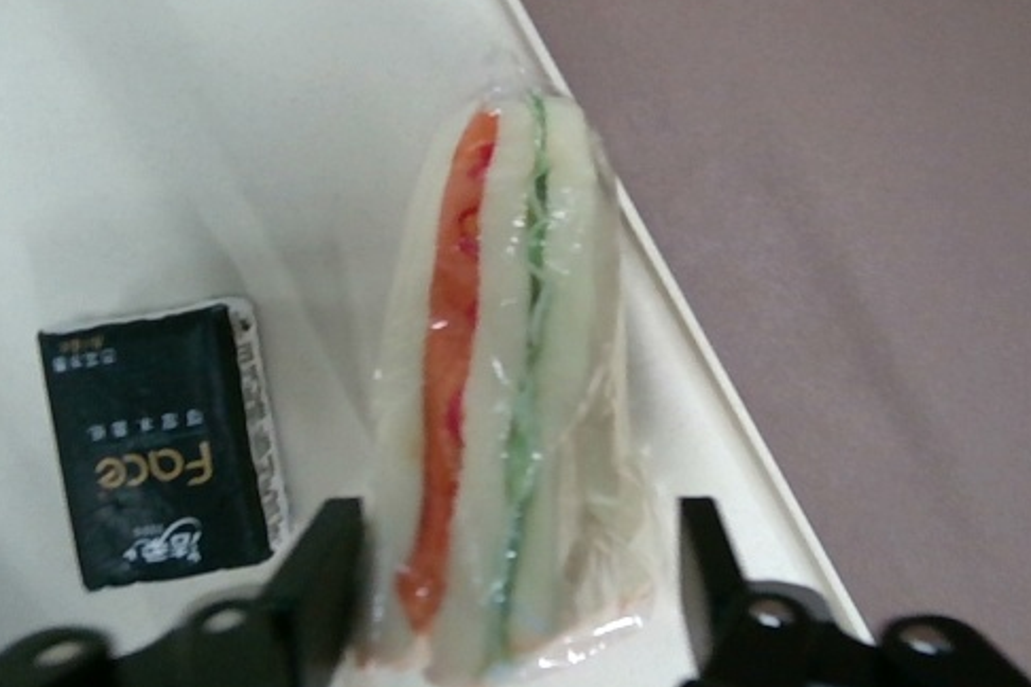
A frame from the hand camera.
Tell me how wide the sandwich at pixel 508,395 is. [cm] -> 5.9 cm
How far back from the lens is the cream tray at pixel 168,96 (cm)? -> 24.8 cm
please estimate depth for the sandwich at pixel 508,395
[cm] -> 17.2 cm
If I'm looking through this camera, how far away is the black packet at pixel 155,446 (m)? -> 0.222 m
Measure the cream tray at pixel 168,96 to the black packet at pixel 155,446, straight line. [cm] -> 10.4 cm
